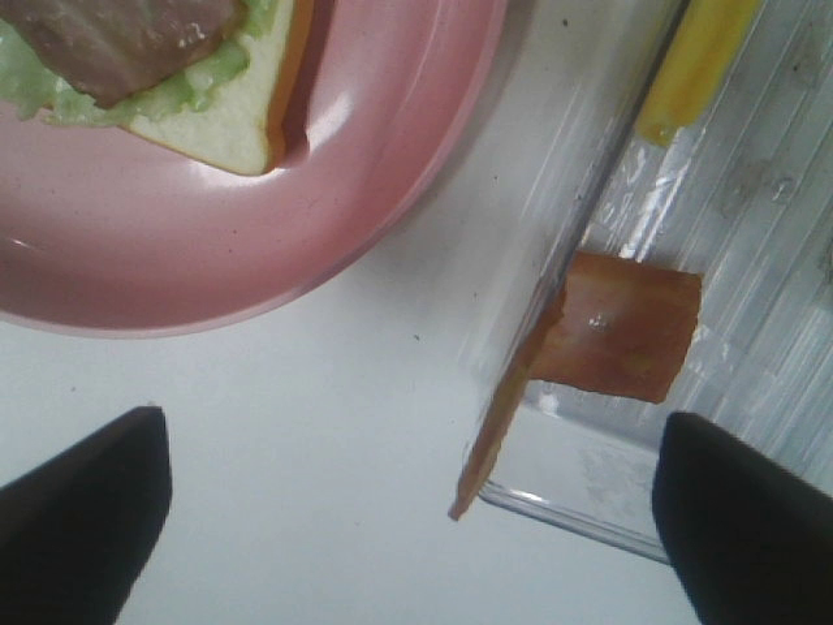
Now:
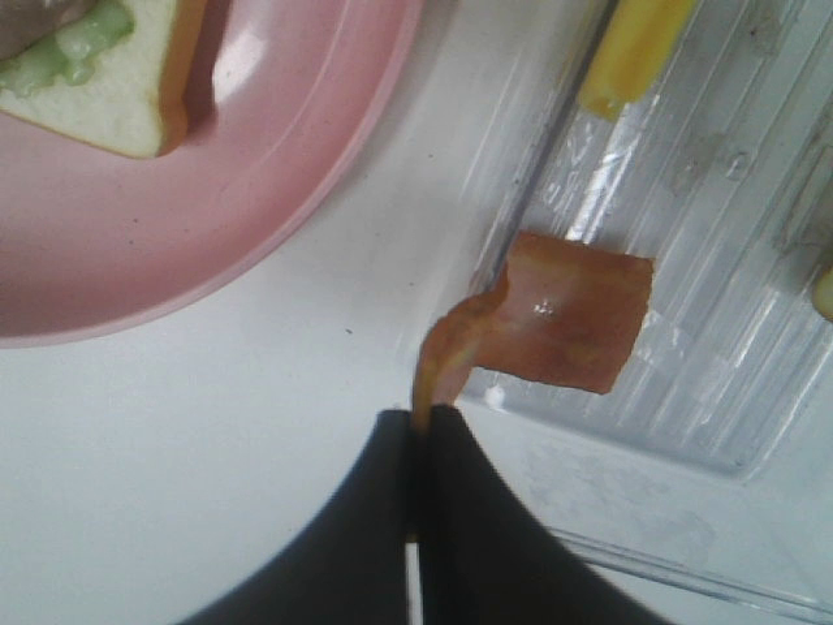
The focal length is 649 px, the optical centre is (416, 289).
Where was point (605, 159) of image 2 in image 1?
[658, 182]
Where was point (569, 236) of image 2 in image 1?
[623, 254]
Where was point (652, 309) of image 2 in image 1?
[702, 324]
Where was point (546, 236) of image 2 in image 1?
[601, 254]
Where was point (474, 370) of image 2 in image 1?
[531, 382]
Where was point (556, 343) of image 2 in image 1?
[610, 352]
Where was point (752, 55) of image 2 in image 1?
[796, 88]
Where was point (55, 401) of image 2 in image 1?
[152, 394]
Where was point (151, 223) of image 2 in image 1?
[248, 234]
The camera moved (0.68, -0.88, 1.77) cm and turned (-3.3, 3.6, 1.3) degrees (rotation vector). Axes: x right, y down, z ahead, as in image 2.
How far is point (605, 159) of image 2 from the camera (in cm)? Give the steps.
Match in image 1: (658, 182)
Lens distortion: small
With the camera's turn undone = (658, 182) rotated by (3.3, -3.6, -1.3) degrees = (612, 141)
Shift in y = 141 - 159 = -18 px
Pixels from centre = 141 - 289 = -148 px
Depth = (focal length * move down - pixels from centre * move ahead) / shift = (649 * (-0.88) - (-148) * 1.77) / (-18) = (-571.12 - (-261.96)) / (-18) = -309.16 / (-18) = 17.2 cm
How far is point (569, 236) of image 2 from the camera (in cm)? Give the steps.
Match in image 1: (623, 254)
Lens distortion: small
With the camera's turn undone = (623, 254) rotated by (3.3, -3.6, -1.3) degrees = (579, 213)
Shift in y = 213 - 236 = -23 px
Pixels from centre = 213 - 289 = -76 px
Depth = (focal length * move down - pixels from centre * move ahead) / shift = (649 * (-0.88) - (-76) * 1.77) / (-23) = (-571.12 - (-134.52)) / (-23) = -436.6 / (-23) = 19.0 cm
